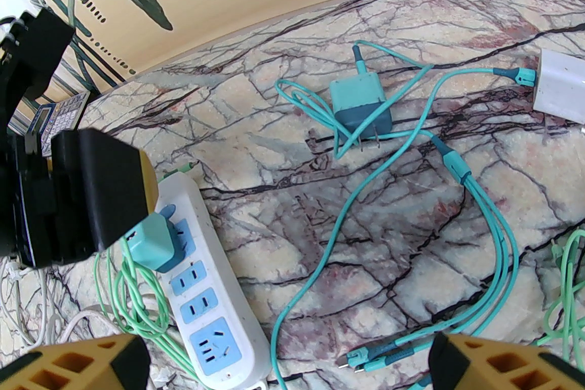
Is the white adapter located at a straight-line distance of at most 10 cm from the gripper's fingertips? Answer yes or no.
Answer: no
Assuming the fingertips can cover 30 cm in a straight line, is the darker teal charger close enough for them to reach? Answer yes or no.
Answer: yes
